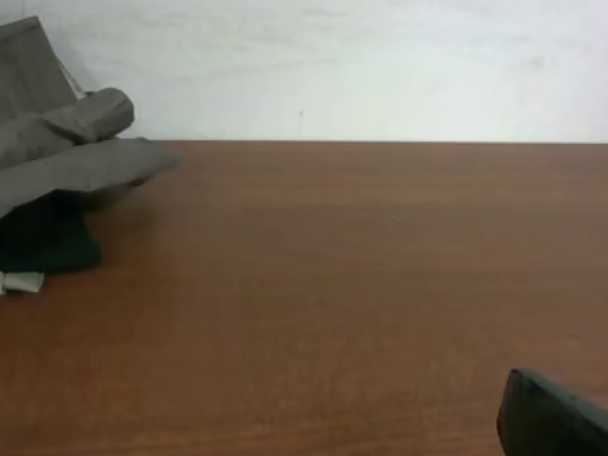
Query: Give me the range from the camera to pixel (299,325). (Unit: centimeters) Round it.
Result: 37 centimeters
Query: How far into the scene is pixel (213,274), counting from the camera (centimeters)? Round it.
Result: 41 centimeters
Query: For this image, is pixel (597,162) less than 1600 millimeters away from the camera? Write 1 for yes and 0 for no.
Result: 1
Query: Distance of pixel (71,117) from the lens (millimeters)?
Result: 379 millimeters
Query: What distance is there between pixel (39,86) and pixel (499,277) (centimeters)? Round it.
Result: 43 centimeters
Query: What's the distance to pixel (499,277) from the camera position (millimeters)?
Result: 447 millimeters
